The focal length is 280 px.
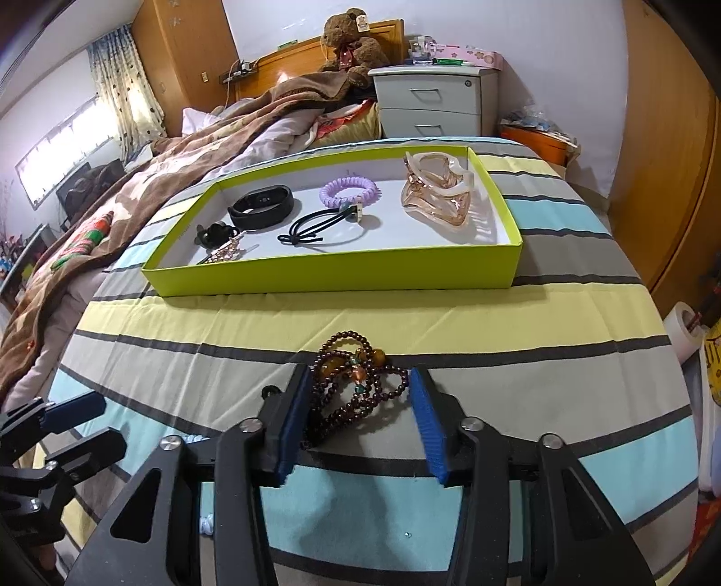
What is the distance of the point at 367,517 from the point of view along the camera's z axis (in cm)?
8.9

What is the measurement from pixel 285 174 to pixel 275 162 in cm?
12.5

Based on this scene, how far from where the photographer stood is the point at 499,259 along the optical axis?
0.131 m

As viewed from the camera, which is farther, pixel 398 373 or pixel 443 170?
pixel 443 170

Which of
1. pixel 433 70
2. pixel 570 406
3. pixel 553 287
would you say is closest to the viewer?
pixel 570 406

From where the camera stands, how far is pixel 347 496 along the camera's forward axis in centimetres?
9.6

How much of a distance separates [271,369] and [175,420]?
0.238 feet

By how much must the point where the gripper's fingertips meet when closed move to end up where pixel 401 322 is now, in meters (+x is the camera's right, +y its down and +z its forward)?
(0.022, -0.026, 0.018)

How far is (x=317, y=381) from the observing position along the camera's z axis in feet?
0.424

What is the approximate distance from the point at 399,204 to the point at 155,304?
230 millimetres

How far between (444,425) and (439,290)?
0.094m

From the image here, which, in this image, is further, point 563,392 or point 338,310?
point 338,310

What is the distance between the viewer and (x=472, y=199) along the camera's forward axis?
209 mm

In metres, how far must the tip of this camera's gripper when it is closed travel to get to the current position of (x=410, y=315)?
0.045

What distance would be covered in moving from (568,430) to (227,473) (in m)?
0.136

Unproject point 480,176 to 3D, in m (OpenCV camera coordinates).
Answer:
(0.098, -0.101, 0.192)

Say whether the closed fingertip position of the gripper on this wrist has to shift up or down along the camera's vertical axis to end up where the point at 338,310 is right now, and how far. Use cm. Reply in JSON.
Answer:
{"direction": "up", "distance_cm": 3.2}

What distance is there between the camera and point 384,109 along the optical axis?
0.848 m

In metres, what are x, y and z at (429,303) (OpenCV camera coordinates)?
(0.039, 0.000, 0.151)

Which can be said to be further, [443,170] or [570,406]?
[443,170]

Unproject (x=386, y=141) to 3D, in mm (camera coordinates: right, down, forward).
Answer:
(38, -217, 329)

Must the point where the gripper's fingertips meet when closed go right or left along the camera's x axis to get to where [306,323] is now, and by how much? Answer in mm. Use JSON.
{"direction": "left", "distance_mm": 31}

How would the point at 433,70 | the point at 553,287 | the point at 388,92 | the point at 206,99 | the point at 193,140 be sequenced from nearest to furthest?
the point at 553,287, the point at 433,70, the point at 388,92, the point at 193,140, the point at 206,99

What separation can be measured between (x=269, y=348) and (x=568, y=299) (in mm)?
180

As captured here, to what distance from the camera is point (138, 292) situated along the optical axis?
8.65 inches

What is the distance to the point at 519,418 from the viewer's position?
4.01 inches

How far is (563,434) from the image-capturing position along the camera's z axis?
0.091m
